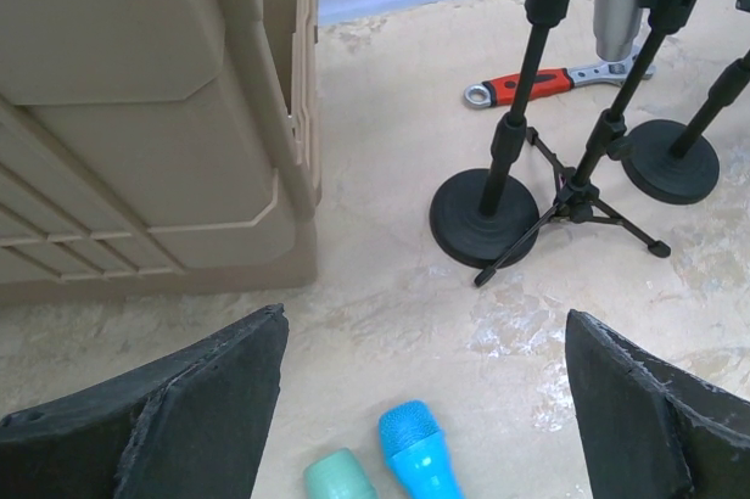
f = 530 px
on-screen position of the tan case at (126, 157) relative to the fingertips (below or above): Above
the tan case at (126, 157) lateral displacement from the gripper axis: Left by 4.0 inches
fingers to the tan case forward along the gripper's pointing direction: 2.1 inches
